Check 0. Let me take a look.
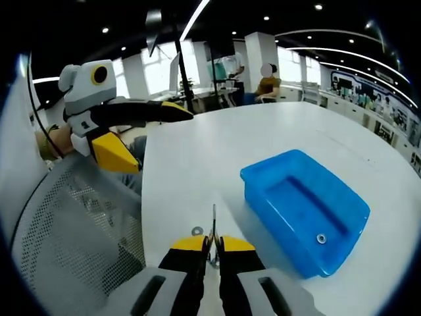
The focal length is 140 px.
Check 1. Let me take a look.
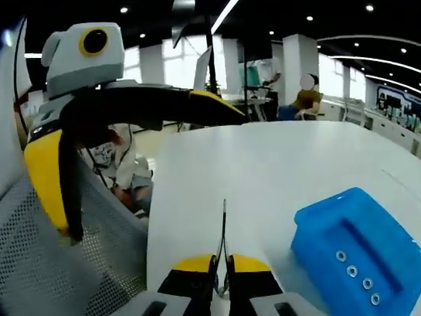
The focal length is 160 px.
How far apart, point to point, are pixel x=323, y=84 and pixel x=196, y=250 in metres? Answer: About 5.594 metres.
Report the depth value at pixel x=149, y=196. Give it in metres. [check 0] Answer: About 0.240 metres.
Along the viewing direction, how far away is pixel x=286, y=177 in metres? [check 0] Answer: About 0.223 metres.
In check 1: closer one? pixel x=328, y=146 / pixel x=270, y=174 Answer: Pixel x=270, y=174.
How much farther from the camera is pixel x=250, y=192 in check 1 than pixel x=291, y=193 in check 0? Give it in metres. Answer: 0.062 metres.
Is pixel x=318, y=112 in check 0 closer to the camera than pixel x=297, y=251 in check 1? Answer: No.
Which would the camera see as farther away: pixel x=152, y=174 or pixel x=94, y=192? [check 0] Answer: Pixel x=152, y=174.
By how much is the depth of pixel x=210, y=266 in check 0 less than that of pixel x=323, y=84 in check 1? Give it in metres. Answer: 3.675 metres.
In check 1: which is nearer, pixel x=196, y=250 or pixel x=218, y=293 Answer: Pixel x=218, y=293.
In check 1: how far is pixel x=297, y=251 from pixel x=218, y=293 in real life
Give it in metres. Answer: About 0.095 metres.
